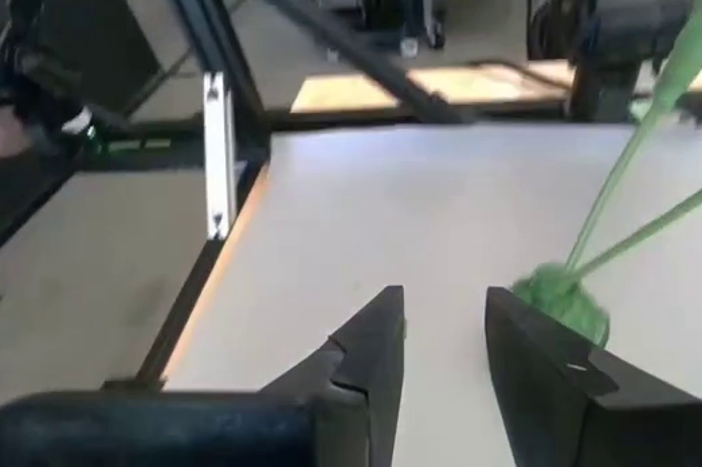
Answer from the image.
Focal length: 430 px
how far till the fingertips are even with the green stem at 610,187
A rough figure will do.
26 cm

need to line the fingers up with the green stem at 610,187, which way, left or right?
right

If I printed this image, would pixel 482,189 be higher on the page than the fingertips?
yes

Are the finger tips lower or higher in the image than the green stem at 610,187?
lower

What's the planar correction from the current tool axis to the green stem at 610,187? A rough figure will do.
right: 16 cm, then down: 4 cm

